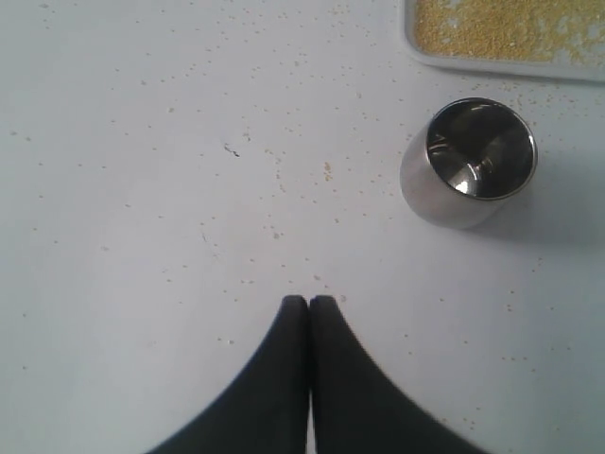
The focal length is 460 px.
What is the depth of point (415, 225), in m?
0.34
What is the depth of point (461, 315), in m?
0.32
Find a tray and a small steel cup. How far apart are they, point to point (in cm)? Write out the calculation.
Tray: at (574, 71), depth ~ 37.1 cm
Small steel cup: at (471, 158), depth ~ 33.3 cm
Offset across the image ~ 11.9 cm
Depth offset = 37.1 - 33.3 = 3.8 cm
Straight-line distance = sqrt(offset across the image**2 + depth offset**2) = sqrt(11.9**2 + 3.8**2) = 12.5 cm
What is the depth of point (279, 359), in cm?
8.5
